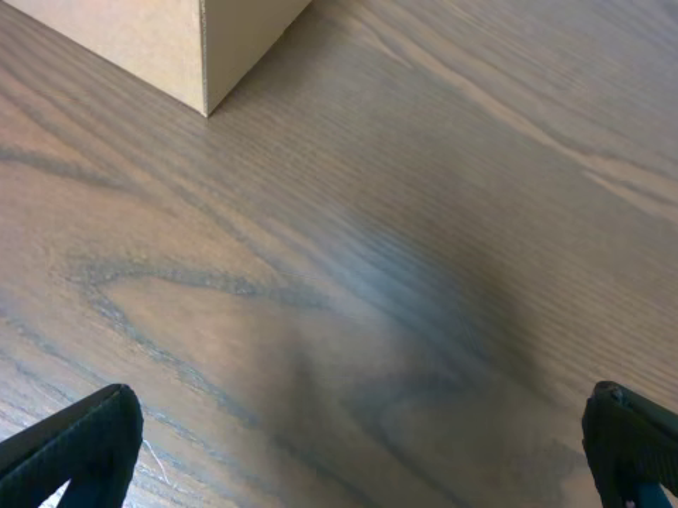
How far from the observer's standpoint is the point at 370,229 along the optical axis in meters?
0.253

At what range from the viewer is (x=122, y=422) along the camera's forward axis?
0.306 feet

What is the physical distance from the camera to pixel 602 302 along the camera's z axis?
0.270 meters

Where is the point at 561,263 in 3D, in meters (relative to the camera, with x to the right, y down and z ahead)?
(0.136, 0.006, 0.274)

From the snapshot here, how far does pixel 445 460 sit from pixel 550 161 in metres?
0.208

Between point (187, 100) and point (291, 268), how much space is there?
4.36 inches

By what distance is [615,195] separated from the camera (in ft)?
1.010

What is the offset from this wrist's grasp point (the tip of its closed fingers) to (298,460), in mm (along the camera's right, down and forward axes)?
(-21, 56, 105)

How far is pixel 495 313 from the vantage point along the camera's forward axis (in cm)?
25.0

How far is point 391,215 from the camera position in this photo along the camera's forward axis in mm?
260

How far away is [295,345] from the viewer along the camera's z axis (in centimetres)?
21.9

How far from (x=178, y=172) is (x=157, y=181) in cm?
1.1

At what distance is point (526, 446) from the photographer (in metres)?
0.225

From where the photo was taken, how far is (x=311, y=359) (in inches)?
8.59

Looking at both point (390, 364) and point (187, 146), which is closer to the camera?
point (390, 364)

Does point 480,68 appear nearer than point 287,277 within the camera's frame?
No

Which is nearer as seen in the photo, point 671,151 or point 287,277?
point 287,277

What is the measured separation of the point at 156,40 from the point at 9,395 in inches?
6.66

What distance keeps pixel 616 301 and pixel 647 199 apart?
9.4 cm

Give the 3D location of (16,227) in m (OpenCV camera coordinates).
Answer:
(-0.146, -0.012, 0.211)

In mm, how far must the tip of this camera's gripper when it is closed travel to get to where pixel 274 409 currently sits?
121

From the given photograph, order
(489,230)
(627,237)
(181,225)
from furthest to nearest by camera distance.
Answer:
1. (627,237)
2. (489,230)
3. (181,225)

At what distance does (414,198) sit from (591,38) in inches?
9.82

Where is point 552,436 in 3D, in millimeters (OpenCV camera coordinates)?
(110, 94, 230)

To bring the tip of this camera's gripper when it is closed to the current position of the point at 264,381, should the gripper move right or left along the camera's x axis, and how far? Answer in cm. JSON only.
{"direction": "left", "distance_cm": 3.7}

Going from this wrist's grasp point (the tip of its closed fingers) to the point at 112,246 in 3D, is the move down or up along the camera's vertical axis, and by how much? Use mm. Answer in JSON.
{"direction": "up", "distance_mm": 38}

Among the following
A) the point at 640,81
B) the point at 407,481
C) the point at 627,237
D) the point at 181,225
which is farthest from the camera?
the point at 640,81
